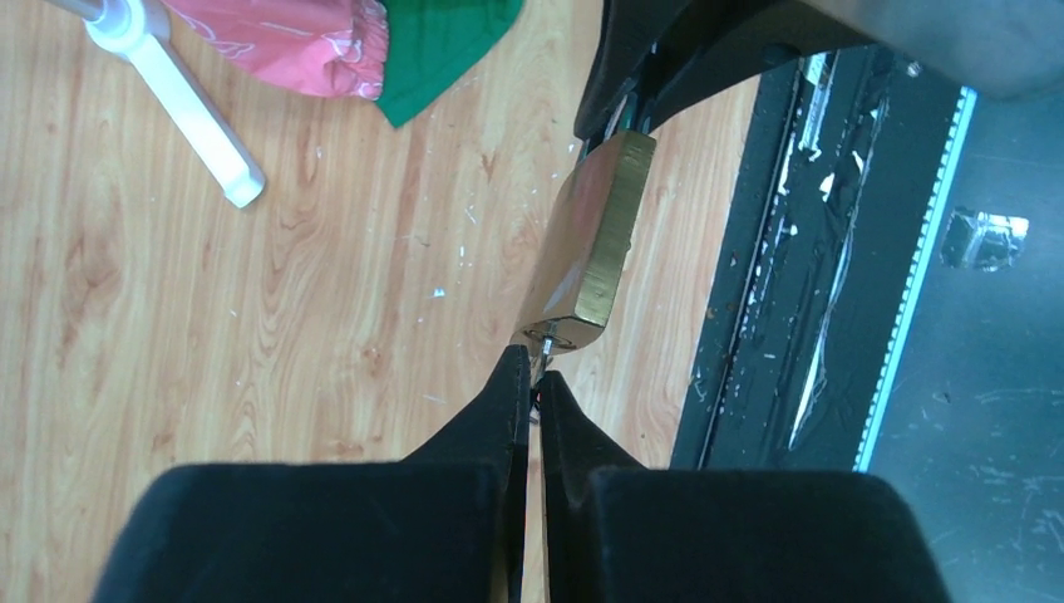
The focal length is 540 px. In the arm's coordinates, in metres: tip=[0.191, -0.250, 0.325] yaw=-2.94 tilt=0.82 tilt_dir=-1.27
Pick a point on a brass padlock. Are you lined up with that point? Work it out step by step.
Brass padlock: pixel (570, 295)
Where the gripper would land if lowered vertically: (584, 308)
Gap right in the image: about 0.010 m, after correcting for the viewing angle (in raw pixels, the point is left of the landing spot)
Gap up in the image: about 0.023 m
Image right, in the arm's axes = (cos(yaw), sin(yaw)) = (cos(-2.94), sin(-2.94)) = (-0.980, -0.200)
Image up, in the arm's axes = (-sin(yaw), cos(yaw)) = (0.200, -0.980)
Move = gap right * image right + gap up * image up = 0.010 * (-0.980, -0.200) + 0.023 * (0.200, -0.980) = (-0.005, -0.025) m
Target = tip + move = (0.191, -0.250) + (-0.005, -0.025) = (0.186, -0.275) m
Distance to move = sqrt((-0.005)^2 + (-0.025)^2) = 0.025 m
Lined up (within 0.02 m)? 0.025 >= 0.02, so no
